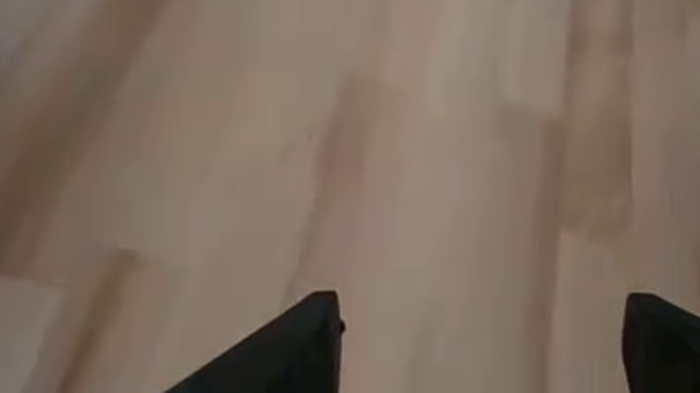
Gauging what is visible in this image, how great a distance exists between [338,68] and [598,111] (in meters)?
0.17

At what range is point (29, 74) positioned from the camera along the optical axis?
14.04 inches

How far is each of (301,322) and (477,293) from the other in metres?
0.26

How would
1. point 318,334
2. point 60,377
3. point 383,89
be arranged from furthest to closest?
1. point 383,89
2. point 60,377
3. point 318,334

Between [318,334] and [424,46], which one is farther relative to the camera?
[424,46]

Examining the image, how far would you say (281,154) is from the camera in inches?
14.21

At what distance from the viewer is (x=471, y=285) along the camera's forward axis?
1.130ft

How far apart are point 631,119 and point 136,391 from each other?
1.092 feet

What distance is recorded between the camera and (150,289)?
12.45 inches

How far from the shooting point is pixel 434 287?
34.1 cm

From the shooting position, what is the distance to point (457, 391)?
0.32 m

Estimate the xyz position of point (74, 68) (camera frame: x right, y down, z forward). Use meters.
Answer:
(-0.140, -0.066, 0.363)

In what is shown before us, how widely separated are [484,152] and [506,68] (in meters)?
0.07

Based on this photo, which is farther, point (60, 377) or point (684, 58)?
point (684, 58)

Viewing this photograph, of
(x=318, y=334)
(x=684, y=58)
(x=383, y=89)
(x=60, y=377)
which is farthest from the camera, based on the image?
(x=684, y=58)

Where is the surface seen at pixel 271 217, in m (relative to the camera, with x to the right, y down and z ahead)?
(-0.039, 0.011, 0.344)

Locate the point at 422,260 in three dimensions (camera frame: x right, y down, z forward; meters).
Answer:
(0.039, 0.034, 0.347)

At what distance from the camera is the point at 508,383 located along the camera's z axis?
32.3cm

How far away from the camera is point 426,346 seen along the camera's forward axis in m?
0.33

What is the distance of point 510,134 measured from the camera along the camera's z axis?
39.6cm

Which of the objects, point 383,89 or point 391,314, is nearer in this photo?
point 391,314

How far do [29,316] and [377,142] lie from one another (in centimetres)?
18.9

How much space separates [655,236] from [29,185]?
1.110 ft
